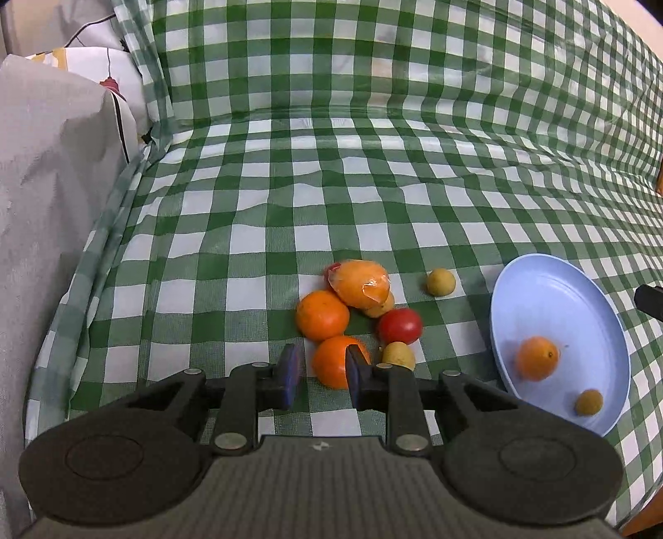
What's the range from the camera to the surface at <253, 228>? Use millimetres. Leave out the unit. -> 297
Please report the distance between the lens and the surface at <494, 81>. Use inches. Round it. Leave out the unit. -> 16
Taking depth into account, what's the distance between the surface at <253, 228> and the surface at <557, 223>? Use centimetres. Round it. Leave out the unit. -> 41
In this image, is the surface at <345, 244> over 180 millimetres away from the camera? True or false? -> True.
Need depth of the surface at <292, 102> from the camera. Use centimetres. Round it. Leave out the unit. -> 42
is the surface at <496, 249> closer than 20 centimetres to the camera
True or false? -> False.
